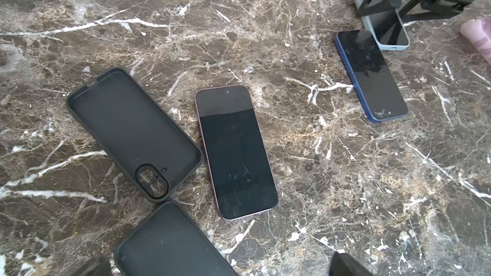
Prompt: If this photo were flipped left to right, would the maroon-edged phone at (x=245, y=190) appear to the right or left of the blue-edged phone at (x=377, y=89)?
Response: right

Prompt: Going to the maroon-edged phone at (x=245, y=190) after the blue-edged phone at (x=377, y=89), would the gripper head left or right?
Response: left

